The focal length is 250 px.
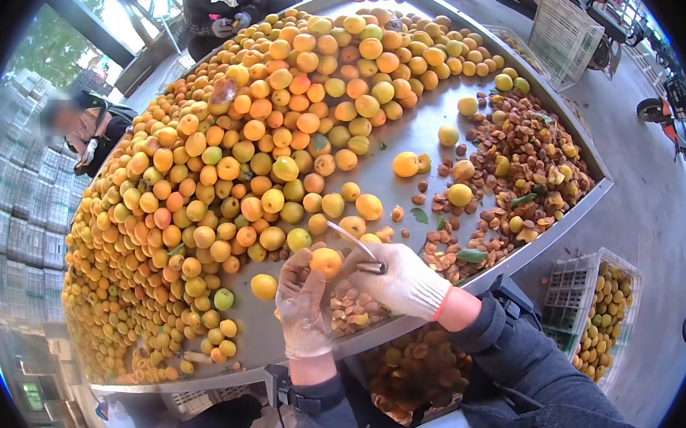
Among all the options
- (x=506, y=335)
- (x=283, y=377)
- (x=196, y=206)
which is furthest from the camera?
(x=196, y=206)

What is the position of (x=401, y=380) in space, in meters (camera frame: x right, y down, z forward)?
(0.136, 0.389, 0.461)

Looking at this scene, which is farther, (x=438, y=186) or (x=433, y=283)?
(x=438, y=186)

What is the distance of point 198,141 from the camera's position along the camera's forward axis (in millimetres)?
388

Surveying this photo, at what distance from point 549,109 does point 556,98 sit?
42 mm

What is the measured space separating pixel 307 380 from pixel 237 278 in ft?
0.939

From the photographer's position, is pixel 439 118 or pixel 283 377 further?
pixel 439 118

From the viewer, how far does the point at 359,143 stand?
0.461 meters

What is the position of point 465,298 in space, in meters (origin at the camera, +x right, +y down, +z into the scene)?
(0.141, 0.096, 0.242)

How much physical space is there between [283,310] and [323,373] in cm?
10.1

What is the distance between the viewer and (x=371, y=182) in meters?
0.483

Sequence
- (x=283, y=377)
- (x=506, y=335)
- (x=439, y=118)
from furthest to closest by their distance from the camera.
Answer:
1. (x=439, y=118)
2. (x=283, y=377)
3. (x=506, y=335)

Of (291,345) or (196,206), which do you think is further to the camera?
(196,206)

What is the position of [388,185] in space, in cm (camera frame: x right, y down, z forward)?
(8.9, -5.5, 46.9)

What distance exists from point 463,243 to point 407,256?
0.191 meters

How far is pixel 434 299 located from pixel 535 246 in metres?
0.248

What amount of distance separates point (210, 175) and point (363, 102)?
12.72 inches

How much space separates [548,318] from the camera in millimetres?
582

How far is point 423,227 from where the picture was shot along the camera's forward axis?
417 millimetres

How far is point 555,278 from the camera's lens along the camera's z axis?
639 millimetres

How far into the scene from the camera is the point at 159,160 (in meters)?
0.365

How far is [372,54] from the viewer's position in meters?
0.416

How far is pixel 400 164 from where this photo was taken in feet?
1.410
